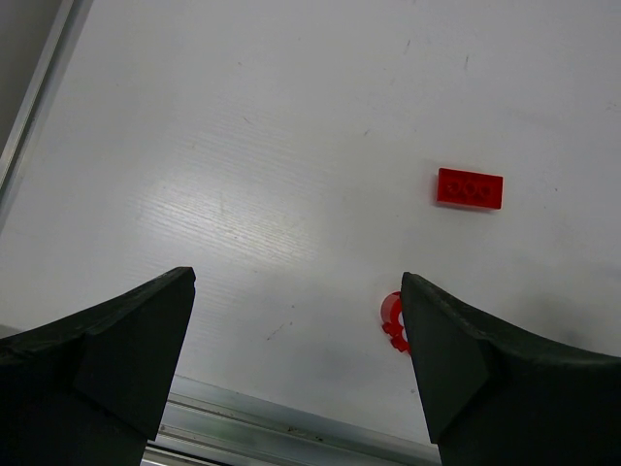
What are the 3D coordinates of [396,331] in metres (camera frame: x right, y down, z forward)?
(0.075, 0.083, 0.334)

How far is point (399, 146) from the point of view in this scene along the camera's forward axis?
1.235 feet

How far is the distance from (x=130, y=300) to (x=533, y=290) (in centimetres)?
38.6

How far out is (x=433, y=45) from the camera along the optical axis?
0.389 metres

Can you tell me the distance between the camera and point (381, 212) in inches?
14.55

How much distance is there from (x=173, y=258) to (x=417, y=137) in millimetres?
263

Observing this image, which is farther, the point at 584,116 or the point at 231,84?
the point at 584,116

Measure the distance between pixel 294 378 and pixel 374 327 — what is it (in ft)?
0.287

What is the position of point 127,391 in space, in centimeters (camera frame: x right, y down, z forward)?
(-4.8, 4.0, 9.8)

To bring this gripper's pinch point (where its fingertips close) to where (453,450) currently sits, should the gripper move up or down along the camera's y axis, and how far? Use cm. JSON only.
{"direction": "down", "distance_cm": 3.6}

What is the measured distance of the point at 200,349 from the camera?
13.57 inches

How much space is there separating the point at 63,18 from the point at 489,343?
0.461 m

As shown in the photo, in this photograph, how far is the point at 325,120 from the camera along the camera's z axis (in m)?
0.371

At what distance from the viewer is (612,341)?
0.381m

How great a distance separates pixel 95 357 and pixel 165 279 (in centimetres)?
4.8

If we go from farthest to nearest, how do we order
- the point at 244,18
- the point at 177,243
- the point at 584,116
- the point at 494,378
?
the point at 584,116, the point at 244,18, the point at 177,243, the point at 494,378

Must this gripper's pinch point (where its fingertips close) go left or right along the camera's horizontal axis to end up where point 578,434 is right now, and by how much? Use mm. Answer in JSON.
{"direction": "right", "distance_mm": 45}

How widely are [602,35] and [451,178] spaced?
9.77 inches

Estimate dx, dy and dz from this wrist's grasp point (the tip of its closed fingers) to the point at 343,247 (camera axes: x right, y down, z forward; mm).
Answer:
(37, -7, 214)

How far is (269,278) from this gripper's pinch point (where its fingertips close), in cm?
20.9

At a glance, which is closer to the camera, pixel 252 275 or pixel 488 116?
pixel 252 275

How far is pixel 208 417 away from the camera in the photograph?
0.342 m

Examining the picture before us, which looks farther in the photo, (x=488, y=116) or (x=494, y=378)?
(x=488, y=116)

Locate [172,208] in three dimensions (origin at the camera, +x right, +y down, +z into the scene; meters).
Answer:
(-0.128, -0.026, 0.352)

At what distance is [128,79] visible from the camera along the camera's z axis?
1.171 feet

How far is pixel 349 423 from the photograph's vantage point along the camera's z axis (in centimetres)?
35.2

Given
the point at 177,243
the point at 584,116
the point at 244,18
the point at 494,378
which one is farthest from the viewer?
the point at 584,116
